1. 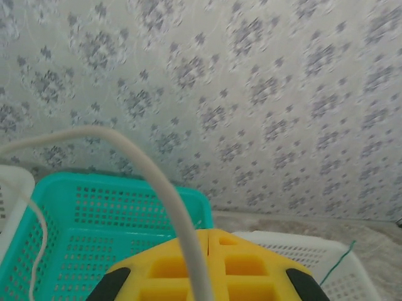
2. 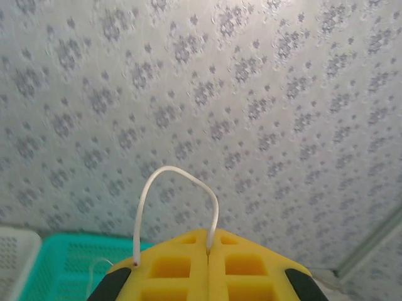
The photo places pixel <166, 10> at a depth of 379 mm.
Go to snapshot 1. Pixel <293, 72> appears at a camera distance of 354 mm.
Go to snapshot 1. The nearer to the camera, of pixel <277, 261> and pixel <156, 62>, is pixel <277, 261>.
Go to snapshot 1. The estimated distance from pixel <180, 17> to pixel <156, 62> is 63 mm.
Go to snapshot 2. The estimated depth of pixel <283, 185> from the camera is 629 mm.
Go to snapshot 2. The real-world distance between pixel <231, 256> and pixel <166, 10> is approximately 401 mm.
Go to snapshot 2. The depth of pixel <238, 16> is 401 mm.
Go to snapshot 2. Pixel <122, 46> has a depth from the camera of 396 mm.
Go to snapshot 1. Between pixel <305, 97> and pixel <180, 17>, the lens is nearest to pixel <180, 17>.
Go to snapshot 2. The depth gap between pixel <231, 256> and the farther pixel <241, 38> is 348 mm.
